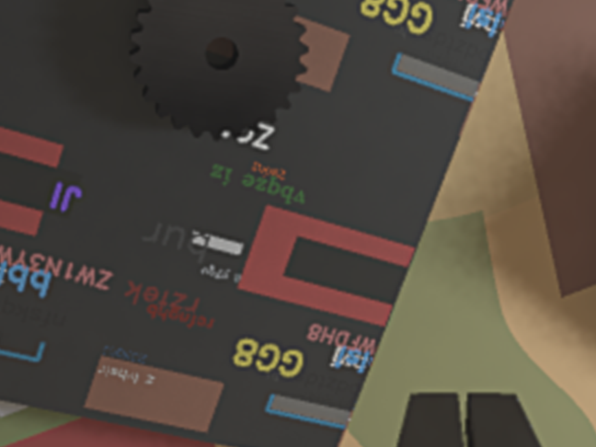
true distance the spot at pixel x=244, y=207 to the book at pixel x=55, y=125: 5 cm.
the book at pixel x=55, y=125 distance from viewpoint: 22 cm.
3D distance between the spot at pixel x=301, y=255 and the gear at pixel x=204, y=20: 6 cm.
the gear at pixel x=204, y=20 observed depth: 21 cm.
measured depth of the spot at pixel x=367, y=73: 23 cm.
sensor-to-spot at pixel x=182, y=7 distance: 21 cm.
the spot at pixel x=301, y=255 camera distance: 24 cm.
